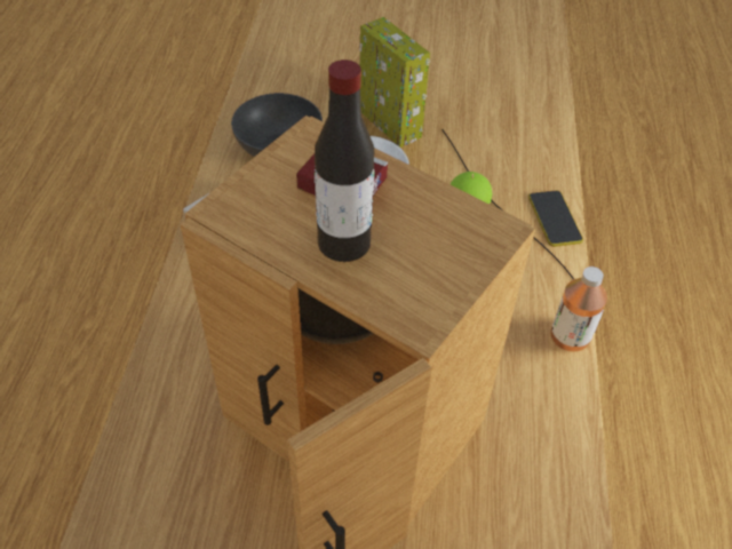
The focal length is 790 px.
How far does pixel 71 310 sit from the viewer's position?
2166mm

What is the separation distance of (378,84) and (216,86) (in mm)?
1360

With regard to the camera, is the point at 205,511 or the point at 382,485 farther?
the point at 205,511

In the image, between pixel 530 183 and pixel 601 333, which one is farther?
pixel 601 333

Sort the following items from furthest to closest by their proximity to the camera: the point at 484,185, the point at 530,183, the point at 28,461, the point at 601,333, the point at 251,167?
the point at 601,333 → the point at 28,461 → the point at 530,183 → the point at 484,185 → the point at 251,167

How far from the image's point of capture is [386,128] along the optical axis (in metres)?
1.668

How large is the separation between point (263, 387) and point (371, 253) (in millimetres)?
227

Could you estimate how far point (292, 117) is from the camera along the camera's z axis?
167.4cm

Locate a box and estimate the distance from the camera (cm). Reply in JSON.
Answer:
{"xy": [392, 80], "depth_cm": 156.2}

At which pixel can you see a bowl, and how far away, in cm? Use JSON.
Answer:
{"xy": [269, 119], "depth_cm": 167.3}

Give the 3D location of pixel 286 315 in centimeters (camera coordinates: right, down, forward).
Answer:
(-8.9, 4.5, 89.0)

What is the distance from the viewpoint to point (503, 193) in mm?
1574

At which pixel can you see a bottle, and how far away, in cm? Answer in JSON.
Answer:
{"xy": [344, 169], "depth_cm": 77.1}

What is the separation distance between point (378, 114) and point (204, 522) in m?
0.913

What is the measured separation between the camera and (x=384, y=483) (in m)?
0.924

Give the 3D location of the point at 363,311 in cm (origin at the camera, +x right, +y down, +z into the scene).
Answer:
(-0.3, 3.9, 83.1)

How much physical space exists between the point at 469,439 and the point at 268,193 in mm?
524

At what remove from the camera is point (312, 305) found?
109.5 centimetres

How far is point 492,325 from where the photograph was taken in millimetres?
967

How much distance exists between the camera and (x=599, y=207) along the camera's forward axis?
2.471 metres
